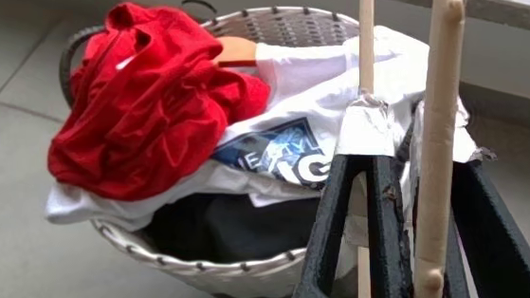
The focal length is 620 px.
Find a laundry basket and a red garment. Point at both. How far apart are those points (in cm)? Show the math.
Laundry basket: at (255, 284), depth ≈ 60.4 cm
Red garment: at (158, 103), depth ≈ 59.1 cm
Gap in the image plane ≈ 19.8 cm
Depth gap = 60.4 - 59.1 = 1.3 cm
Total distance = √(gap in the image plane² + depth gap²) = √(19.8² + 1.3²) = 19.8 cm
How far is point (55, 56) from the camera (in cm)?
120.7
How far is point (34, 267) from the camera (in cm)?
96.7
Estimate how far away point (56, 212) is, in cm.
62.1
